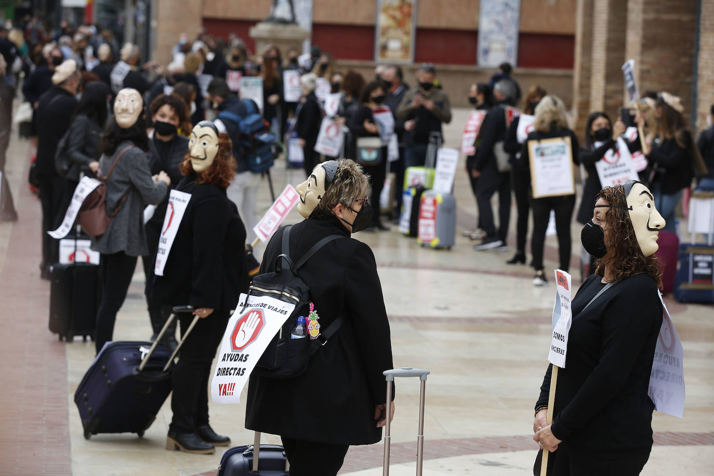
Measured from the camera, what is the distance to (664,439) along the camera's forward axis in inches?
559

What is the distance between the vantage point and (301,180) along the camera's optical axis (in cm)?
4059

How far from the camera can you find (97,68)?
129 feet

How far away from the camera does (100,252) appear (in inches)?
603

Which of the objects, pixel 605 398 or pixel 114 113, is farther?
pixel 114 113

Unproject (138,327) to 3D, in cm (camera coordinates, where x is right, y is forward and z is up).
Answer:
(-200, 1944, -81)

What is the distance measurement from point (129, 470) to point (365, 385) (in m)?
3.79

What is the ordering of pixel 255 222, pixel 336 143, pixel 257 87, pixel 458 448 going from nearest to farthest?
pixel 458 448
pixel 255 222
pixel 336 143
pixel 257 87

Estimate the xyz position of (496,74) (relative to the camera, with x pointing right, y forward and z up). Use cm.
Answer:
(251, 3850, 296)

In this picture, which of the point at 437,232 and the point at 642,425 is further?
the point at 437,232

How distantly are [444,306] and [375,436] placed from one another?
13675 mm

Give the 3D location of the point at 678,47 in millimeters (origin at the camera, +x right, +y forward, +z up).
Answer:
(5620, 37219, 3330)

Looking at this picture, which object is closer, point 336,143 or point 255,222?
point 255,222

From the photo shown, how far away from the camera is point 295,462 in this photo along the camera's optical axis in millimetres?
8937

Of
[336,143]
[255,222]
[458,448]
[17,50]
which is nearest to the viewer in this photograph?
[458,448]

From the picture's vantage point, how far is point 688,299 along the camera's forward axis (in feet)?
77.8

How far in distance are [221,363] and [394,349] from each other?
9.61 metres

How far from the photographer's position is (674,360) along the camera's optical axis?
8.52 meters

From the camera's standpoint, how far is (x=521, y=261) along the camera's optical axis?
1098 inches

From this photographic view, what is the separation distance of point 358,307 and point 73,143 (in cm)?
1072

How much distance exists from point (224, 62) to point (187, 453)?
34.2 meters

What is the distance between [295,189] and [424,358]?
7156 mm

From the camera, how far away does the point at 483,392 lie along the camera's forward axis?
1633 centimetres
